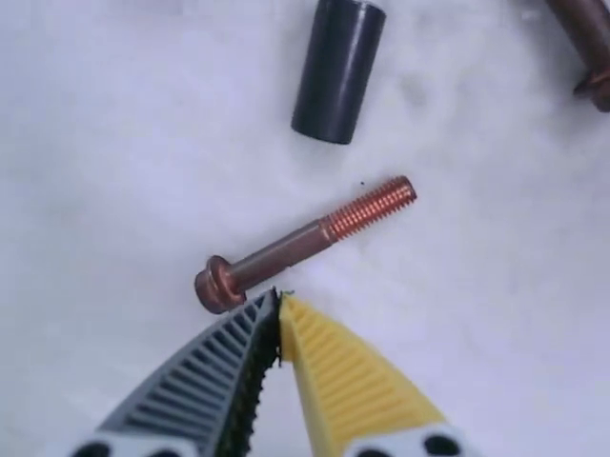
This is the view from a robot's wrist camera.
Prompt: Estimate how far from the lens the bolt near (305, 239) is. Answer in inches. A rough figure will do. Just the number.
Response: 5

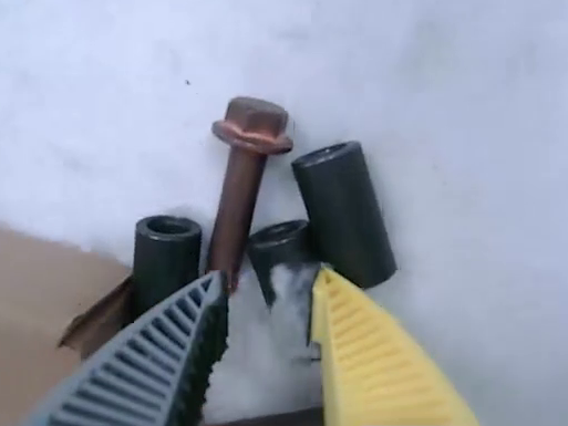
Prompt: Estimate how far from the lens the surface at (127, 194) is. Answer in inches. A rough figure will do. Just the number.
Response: 6

